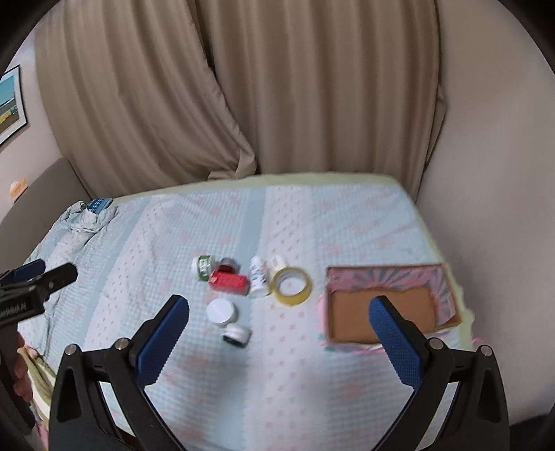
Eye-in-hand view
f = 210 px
range to point (176,277) (centimeters): 59.4
sensor-to-point (347,363) distance (centimeters): 39.1
the red box near (229,282) range from camera (centimeters): 53.5
point (207,289) depth from viewpoint (centimeters): 56.2
dist point (207,289) to the red box near (229,282) (centimeters): 8.3
closer: point (377,270) or point (251,128): point (377,270)
